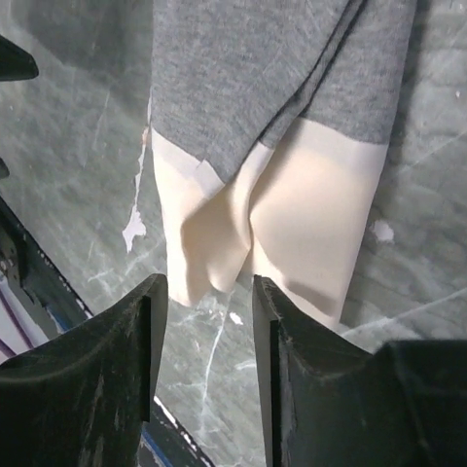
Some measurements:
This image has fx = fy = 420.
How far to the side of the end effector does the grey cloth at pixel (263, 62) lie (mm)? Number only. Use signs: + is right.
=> +17
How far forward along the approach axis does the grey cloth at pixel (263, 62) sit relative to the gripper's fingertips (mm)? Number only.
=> 45
